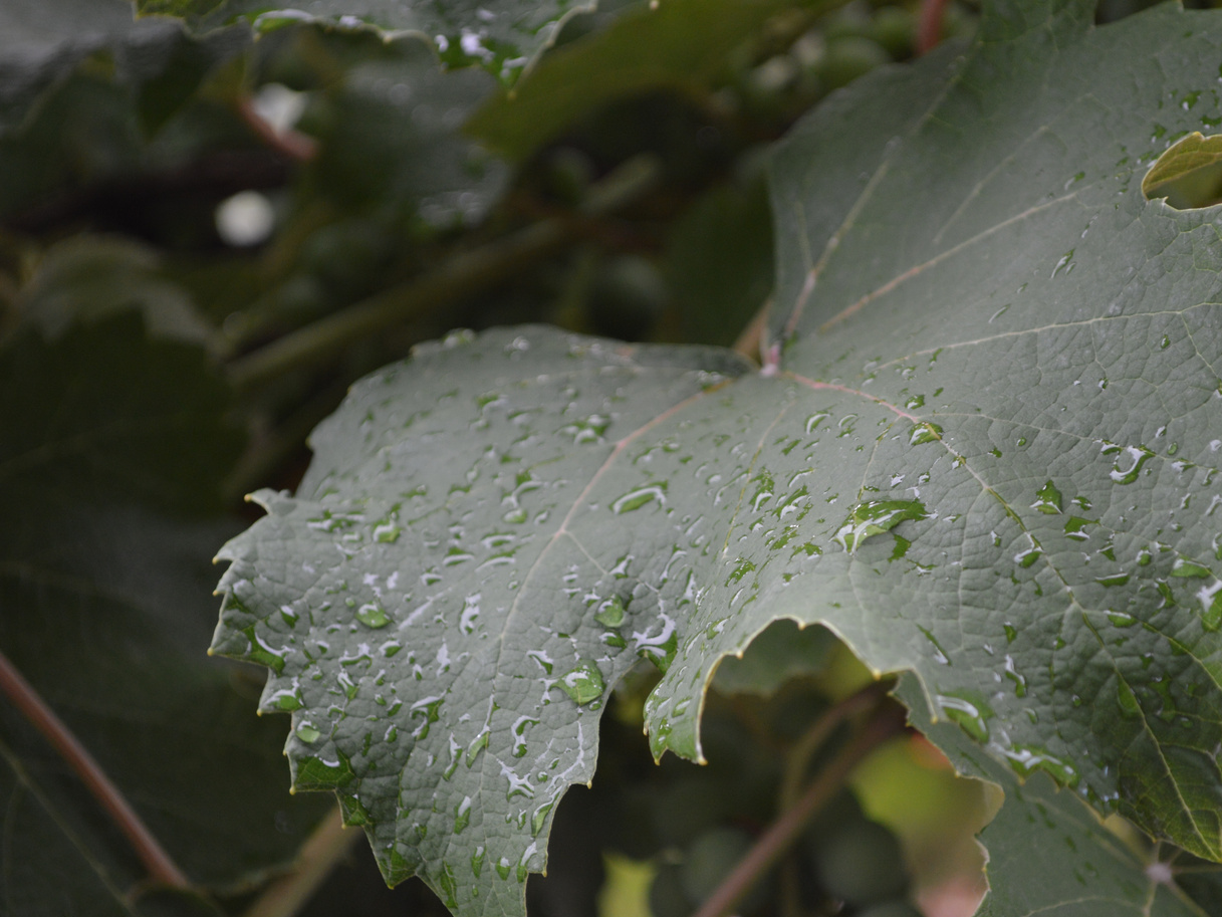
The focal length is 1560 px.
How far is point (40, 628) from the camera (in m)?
0.22
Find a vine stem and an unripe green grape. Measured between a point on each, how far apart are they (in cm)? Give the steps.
Vine stem: at (436, 282), depth ≈ 27.4 cm
Unripe green grape: at (862, 863), depth ≈ 21.8 cm
Offset across the image ≈ 11.7 cm
Depth offset = 27.4 − 21.8 = 5.6 cm
Total distance = √(offset across the image² + depth offset²) = √(11.7² + 5.6²) = 13.0 cm
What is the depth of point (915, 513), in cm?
16.0
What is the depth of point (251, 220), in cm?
32.0
